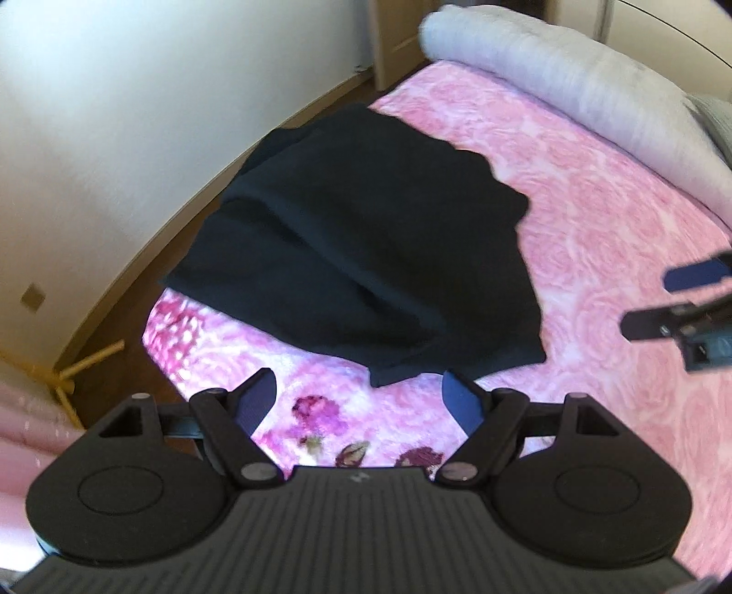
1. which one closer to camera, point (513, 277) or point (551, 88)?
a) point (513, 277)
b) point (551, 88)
a
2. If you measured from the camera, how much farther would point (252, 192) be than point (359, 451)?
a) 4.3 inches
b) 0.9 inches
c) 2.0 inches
a
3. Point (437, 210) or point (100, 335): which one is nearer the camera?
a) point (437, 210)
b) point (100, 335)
a
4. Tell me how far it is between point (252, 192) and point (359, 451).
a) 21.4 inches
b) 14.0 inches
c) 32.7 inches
b
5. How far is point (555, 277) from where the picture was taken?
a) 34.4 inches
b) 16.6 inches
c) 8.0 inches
b
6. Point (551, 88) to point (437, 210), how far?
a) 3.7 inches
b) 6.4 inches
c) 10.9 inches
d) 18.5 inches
d
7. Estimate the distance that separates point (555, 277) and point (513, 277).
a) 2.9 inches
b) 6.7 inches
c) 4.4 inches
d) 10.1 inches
a
